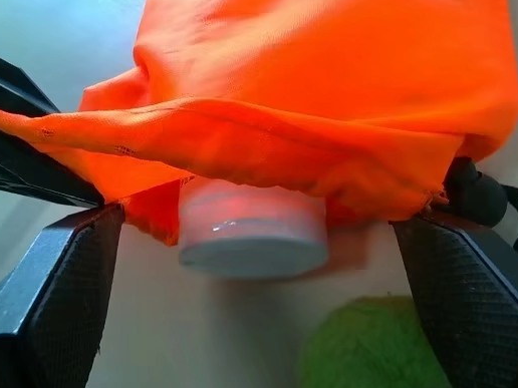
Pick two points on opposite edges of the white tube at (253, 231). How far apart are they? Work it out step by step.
True size ~ 3.4 cm
Endpoints: (180, 225), (326, 237)
Apparent size = sqrt((326 - 180)**2 + (237 - 225)**2) = 146 px
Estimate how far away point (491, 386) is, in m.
0.063
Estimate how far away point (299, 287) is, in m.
0.108
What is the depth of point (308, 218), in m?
0.086
